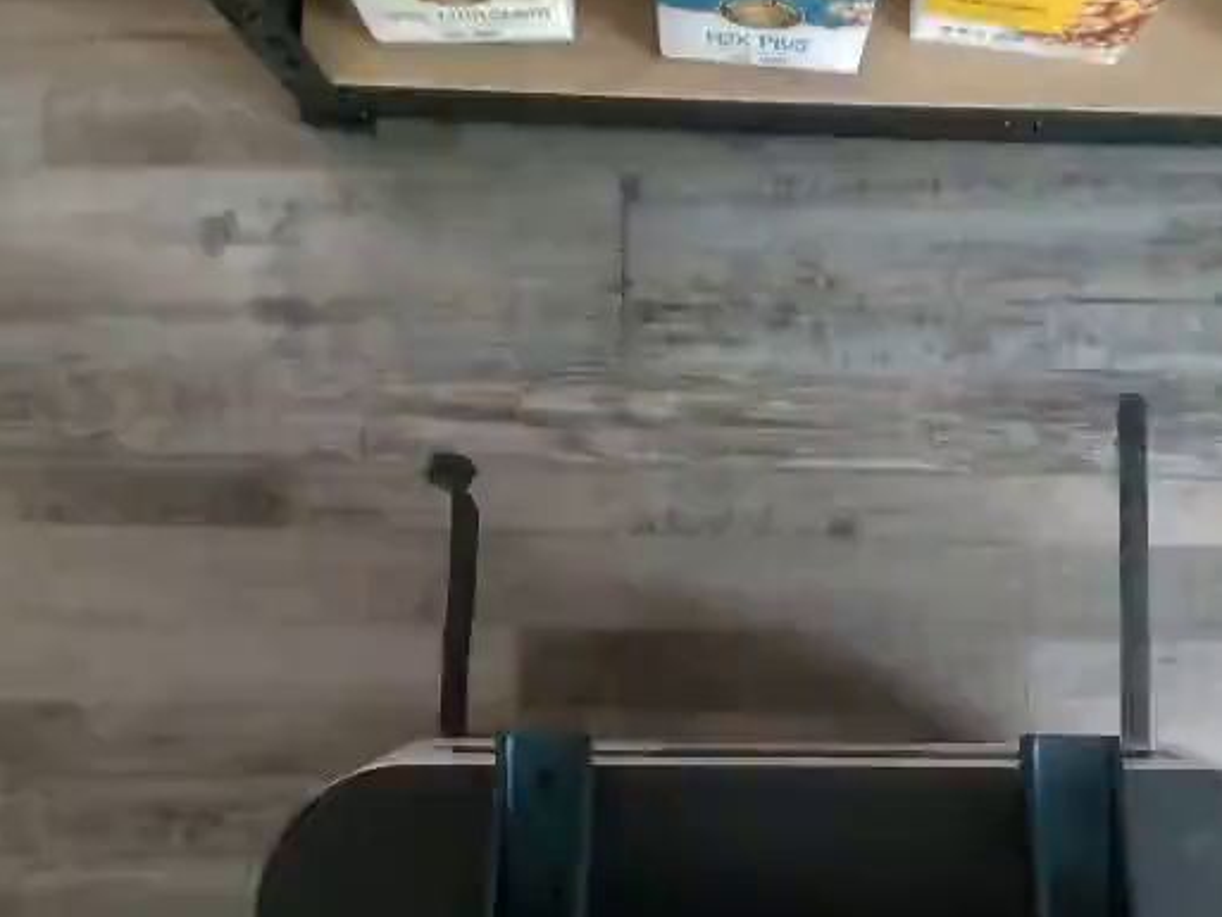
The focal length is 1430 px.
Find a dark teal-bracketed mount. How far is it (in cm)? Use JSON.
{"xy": [811, 868], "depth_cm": 66.4}
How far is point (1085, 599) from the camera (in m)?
0.986
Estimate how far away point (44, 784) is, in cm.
101.0
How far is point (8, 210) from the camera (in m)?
1.008
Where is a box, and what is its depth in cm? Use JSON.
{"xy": [768, 10], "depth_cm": 82.5}
